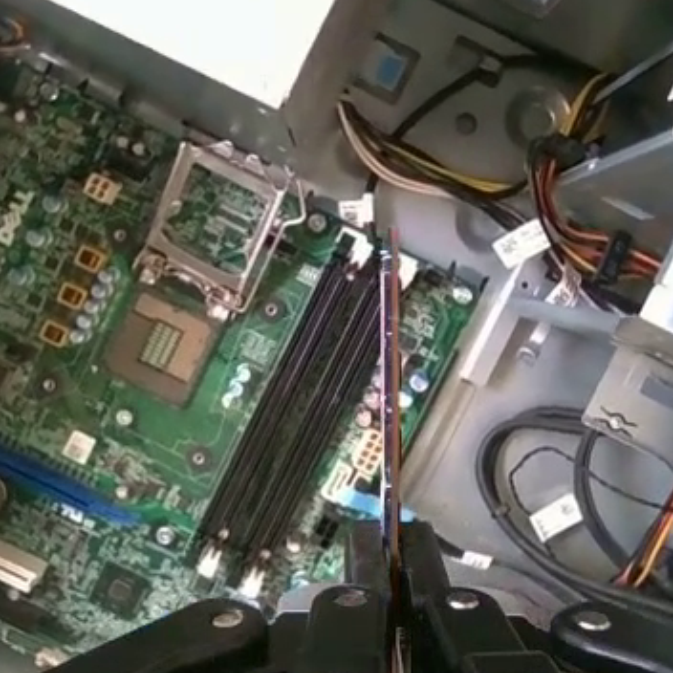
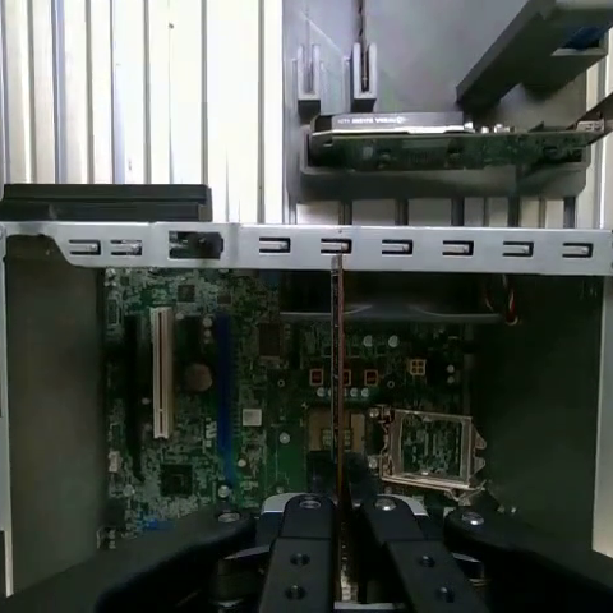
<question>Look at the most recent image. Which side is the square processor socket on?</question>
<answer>Right</answer>
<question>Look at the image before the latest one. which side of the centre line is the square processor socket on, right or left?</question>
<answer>Left</answer>
